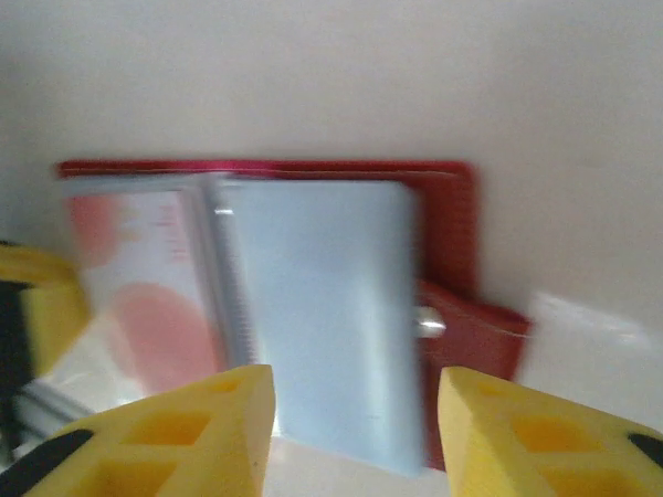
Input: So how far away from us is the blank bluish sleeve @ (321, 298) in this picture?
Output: 0.127 meters.
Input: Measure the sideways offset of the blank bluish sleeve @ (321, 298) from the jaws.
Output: Left by 0.011 meters.
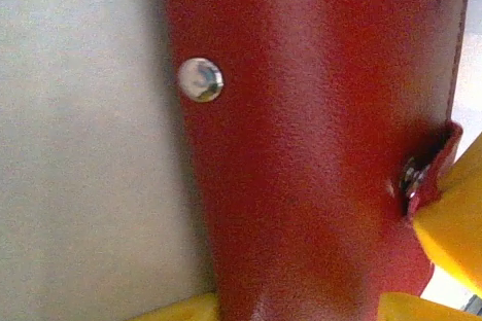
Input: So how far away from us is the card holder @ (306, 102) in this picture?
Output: 0.066 meters.
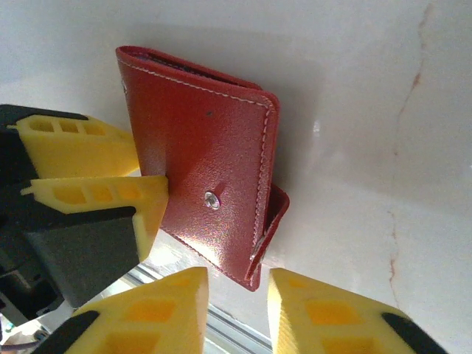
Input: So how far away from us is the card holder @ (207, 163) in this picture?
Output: 0.118 meters.
